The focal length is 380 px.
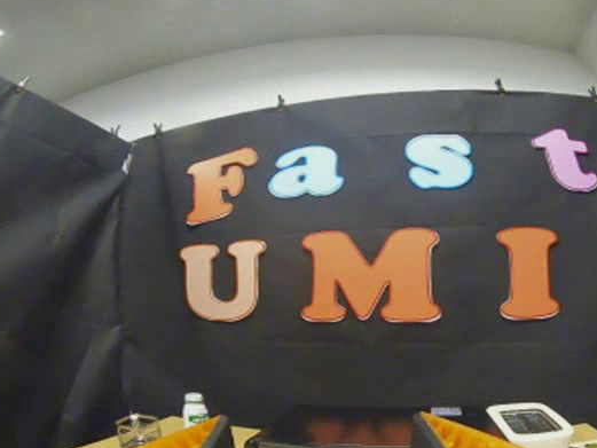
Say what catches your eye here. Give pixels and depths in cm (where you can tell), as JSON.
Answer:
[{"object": "glass", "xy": [138, 429]}, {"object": "small bottle", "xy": [196, 407], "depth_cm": 65.1}]

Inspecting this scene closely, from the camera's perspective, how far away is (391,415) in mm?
535

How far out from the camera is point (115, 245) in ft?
4.16

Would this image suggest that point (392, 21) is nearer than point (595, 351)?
No

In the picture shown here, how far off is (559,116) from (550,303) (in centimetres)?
70.2

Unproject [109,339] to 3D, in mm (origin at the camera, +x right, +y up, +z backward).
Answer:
(-671, -430, -1134)

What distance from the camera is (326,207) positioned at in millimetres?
1083

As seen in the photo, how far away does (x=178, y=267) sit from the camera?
3.918 ft

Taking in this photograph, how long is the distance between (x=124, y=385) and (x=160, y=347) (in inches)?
9.57

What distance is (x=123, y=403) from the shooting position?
3.605 ft

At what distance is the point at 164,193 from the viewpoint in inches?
51.64

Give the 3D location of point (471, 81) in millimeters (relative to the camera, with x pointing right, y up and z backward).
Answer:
(784, 814, -1532)

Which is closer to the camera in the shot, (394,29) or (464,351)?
(464,351)

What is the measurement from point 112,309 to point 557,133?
1.63m

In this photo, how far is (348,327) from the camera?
94.6cm

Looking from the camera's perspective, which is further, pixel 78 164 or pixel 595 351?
pixel 78 164

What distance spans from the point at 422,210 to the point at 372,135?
0.32 m

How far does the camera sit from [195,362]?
108.4 centimetres
